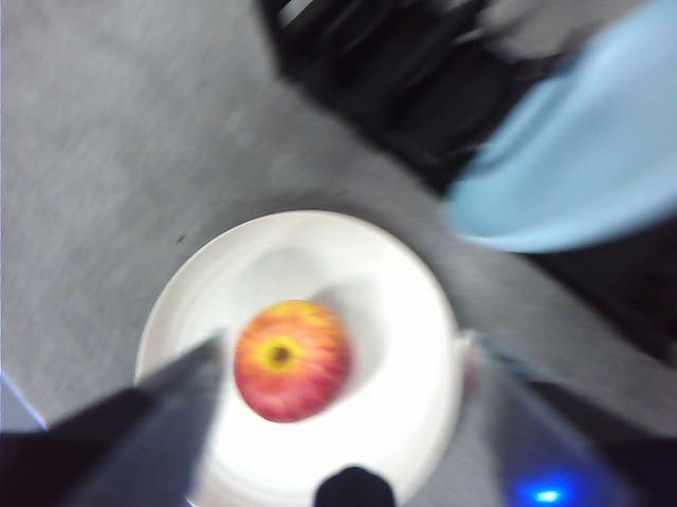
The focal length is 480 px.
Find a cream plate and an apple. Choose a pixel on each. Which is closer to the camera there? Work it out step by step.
Cream plate: at (391, 419), depth ≈ 30.6 cm
Apple: at (292, 354), depth ≈ 25.9 cm
Compare the depths: 25.9 < 30.6
Answer: apple
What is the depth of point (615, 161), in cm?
23.4
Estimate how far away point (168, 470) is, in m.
0.10
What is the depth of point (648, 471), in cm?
6.5
